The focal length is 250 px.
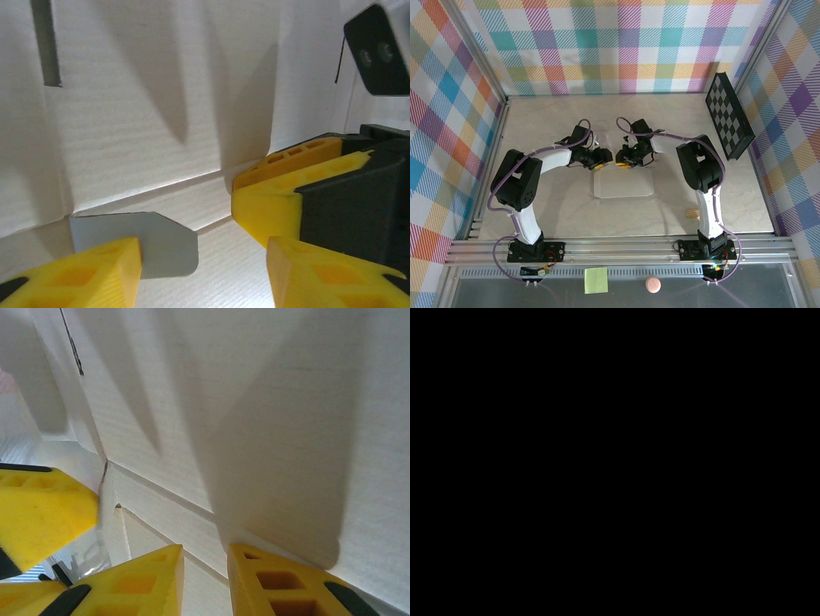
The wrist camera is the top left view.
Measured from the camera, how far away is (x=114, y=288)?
0.067 metres

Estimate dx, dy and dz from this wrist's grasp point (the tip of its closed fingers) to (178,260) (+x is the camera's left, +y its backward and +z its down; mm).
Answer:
(10, -6, 6)

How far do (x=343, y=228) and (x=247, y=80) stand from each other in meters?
0.086

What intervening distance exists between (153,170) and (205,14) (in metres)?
0.074

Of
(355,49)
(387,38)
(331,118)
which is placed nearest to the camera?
(387,38)

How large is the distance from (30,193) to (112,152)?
3.0cm

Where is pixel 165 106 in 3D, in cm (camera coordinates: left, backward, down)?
(1.6, -10.8, -2.1)

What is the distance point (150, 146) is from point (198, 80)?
0.124 feet

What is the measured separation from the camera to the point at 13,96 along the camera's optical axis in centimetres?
7.5

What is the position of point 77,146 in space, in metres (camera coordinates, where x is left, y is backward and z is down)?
(0.044, -0.089, -0.003)

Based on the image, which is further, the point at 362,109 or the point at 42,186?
the point at 362,109

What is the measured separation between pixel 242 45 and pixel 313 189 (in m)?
0.082

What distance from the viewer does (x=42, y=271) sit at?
0.066 metres

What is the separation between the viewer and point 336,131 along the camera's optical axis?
227mm

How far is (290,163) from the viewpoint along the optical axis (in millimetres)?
138

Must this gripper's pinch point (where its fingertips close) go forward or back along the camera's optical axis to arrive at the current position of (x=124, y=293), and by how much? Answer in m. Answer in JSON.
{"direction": "back", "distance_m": 0.018}

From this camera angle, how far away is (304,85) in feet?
0.579

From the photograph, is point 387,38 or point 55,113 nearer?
point 55,113

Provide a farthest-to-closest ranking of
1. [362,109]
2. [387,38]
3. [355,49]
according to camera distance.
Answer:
1. [362,109]
2. [355,49]
3. [387,38]

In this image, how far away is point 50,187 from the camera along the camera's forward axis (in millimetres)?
86

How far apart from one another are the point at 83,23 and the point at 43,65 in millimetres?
19

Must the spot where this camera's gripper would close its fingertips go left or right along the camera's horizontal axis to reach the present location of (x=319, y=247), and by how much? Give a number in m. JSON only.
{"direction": "right", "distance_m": 0.036}

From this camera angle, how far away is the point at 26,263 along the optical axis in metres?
0.086

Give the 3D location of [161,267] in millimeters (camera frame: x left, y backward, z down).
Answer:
(15, -97, 43)

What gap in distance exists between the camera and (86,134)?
0.296 ft

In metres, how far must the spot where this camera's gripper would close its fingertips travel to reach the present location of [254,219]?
0.031

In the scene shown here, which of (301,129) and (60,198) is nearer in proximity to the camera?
(60,198)
